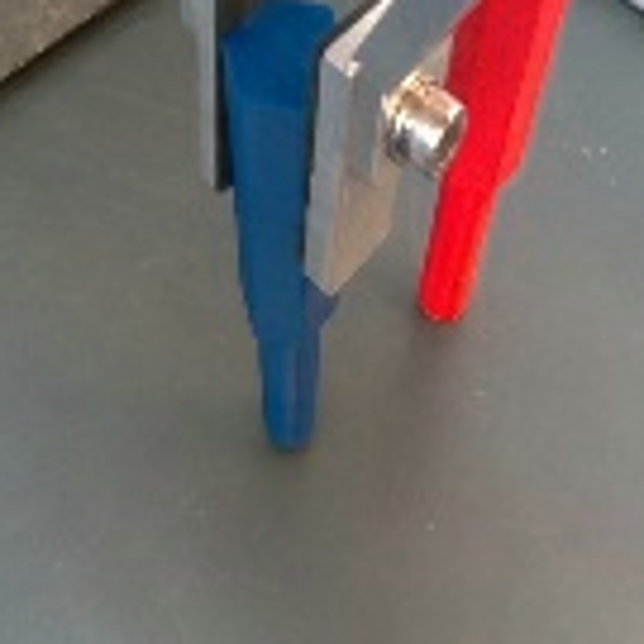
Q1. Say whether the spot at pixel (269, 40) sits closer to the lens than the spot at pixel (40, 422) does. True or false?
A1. true

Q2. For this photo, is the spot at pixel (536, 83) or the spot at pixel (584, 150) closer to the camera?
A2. The spot at pixel (536, 83) is closest.

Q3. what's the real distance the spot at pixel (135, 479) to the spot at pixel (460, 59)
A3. It comes to 11.7 cm.

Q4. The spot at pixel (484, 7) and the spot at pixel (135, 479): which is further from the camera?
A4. Farther: the spot at pixel (135, 479)

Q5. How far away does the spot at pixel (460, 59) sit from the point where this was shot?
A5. Its depth is about 18.2 cm.

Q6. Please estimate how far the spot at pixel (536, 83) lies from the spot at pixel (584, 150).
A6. 10.6 cm

